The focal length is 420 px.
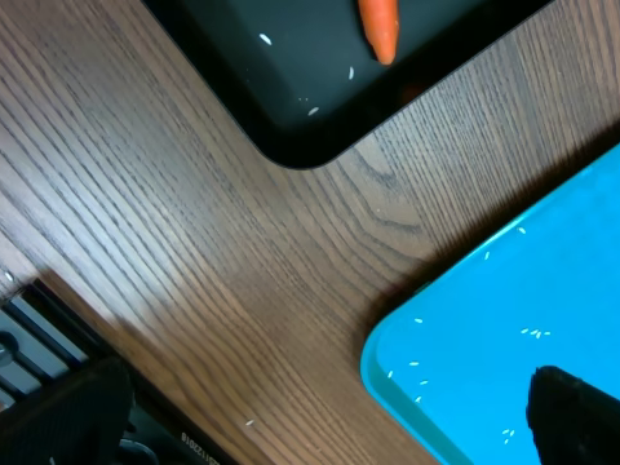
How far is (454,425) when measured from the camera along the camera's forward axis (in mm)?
322

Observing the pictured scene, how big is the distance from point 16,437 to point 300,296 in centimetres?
20.7

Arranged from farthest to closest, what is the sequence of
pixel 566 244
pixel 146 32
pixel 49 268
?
1. pixel 566 244
2. pixel 49 268
3. pixel 146 32

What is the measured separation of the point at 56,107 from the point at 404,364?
0.260 meters

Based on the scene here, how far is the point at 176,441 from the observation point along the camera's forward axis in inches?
10.62

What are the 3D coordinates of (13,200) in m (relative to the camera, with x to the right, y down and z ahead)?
(-0.156, -0.017, 0.227)

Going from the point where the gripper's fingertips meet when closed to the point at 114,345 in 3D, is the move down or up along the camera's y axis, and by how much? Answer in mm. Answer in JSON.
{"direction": "down", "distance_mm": 37}

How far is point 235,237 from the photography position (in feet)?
0.812

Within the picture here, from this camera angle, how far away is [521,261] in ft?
0.884

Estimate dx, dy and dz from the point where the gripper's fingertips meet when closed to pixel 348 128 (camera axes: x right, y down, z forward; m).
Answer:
(0.015, -0.086, 0.113)

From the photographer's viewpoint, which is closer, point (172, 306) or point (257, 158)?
point (257, 158)

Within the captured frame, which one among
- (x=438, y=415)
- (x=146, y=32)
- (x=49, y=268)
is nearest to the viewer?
(x=146, y=32)

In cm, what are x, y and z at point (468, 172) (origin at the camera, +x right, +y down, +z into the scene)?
(9.4, -3.6, 24.5)

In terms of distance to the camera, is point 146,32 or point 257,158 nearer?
point 146,32

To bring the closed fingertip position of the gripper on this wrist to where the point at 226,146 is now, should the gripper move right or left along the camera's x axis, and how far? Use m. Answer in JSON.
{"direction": "left", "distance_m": 0.048}

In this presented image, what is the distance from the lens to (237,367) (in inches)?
11.22

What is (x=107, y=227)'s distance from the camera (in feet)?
0.781

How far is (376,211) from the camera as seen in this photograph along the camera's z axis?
0.250m

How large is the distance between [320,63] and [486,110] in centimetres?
9.8

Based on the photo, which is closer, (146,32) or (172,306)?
(146,32)

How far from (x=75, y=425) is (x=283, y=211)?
175mm

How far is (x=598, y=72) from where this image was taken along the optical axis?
22.9 cm

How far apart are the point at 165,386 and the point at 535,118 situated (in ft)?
0.945

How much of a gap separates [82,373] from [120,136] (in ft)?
0.539

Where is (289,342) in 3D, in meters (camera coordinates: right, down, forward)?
(-0.013, 0.074, 0.281)

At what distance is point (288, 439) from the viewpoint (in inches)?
12.47

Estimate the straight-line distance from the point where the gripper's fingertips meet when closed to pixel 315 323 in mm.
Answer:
184
